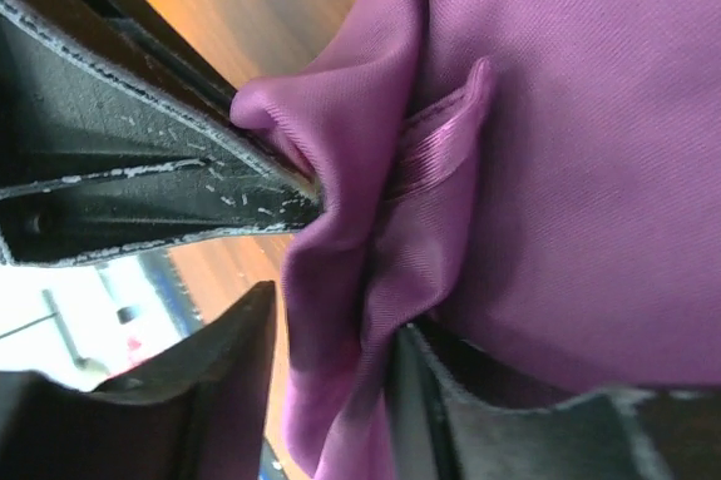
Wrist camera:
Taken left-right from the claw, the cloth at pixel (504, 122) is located 1.4 inches right.
